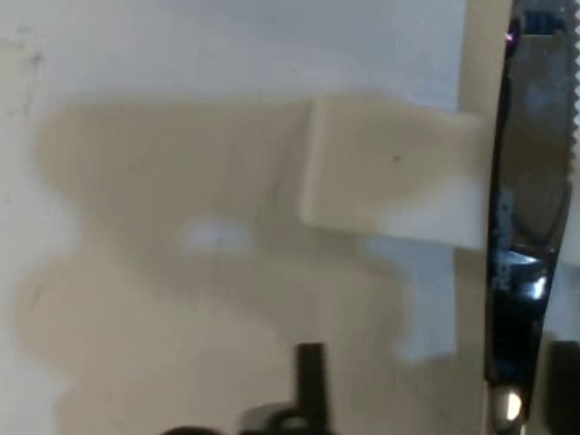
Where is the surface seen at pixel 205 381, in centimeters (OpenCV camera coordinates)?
(-2.2, 4.4, 22.4)

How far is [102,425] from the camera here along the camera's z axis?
22.8 centimetres

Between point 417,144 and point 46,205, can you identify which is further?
point 46,205

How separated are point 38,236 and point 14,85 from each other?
0.040 metres

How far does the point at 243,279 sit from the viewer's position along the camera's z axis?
220 mm

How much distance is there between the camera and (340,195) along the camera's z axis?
0.206 meters

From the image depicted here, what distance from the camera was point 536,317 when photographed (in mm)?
197

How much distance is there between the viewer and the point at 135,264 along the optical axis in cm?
22.3

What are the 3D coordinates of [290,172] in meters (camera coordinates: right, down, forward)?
(0.000, -0.012, 0.216)

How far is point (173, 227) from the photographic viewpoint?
0.221 m

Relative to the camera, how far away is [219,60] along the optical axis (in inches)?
8.50

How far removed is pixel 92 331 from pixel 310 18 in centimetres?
10.0

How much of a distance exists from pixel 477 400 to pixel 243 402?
0.199 feet

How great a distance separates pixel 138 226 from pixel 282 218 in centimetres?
3.8

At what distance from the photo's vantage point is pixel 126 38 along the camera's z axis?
0.218m

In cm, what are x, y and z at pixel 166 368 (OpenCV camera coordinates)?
(-3.3, 4.1, 22.5)

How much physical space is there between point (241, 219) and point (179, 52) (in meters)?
0.046

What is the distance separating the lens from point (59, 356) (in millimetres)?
228

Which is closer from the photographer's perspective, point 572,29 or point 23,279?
point 572,29

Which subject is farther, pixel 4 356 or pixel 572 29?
pixel 4 356

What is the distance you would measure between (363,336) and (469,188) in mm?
47
